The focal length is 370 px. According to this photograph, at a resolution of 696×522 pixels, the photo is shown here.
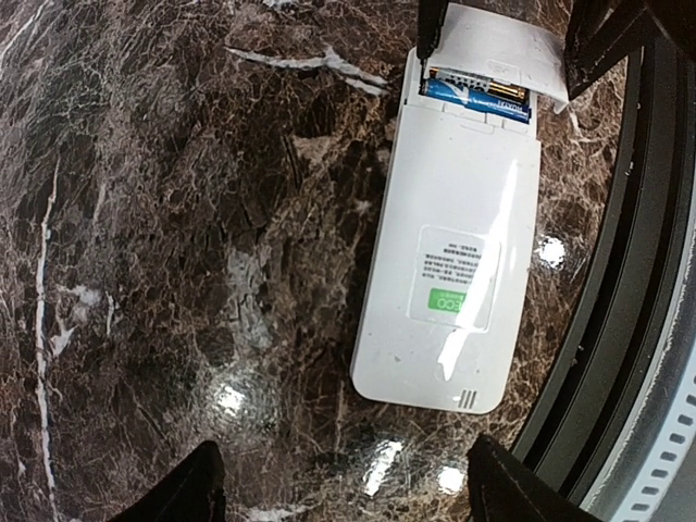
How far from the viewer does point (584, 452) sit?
5.18 inches

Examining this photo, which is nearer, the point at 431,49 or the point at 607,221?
the point at 431,49

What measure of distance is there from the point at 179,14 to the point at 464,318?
183mm

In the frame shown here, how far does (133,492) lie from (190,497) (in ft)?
0.355

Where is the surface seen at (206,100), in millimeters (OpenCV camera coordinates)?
(-56, -68, 140)

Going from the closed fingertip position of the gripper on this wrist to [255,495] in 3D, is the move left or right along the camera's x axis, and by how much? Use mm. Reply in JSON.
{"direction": "left", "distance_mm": 38}

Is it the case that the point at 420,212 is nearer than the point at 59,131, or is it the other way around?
the point at 420,212

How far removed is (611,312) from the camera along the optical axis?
13.3cm

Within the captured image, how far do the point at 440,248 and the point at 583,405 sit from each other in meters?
0.102

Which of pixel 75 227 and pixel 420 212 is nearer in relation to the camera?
pixel 420 212

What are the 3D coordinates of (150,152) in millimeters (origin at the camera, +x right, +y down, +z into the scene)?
(-80, -46, 140)

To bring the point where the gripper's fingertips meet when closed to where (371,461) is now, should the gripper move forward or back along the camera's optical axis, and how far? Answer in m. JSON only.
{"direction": "forward", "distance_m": 0.042}

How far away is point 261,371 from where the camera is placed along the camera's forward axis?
136mm

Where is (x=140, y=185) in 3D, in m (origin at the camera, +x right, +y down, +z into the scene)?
(-0.083, -0.032, 0.139)

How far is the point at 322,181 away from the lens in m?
0.138

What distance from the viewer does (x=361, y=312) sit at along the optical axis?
0.123 m

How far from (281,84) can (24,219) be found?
0.144 m

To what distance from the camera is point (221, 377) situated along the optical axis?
0.136m

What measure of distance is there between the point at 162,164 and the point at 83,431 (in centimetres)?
13.1

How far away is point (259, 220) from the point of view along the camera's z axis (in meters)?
0.138

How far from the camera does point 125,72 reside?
14.1 centimetres

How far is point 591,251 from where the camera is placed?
135 mm

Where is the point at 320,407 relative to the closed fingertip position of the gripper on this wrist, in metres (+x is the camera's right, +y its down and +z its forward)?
(-0.010, 0.001, 0.043)

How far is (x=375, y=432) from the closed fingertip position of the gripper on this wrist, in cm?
4.6

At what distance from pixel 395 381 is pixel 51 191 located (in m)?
0.174
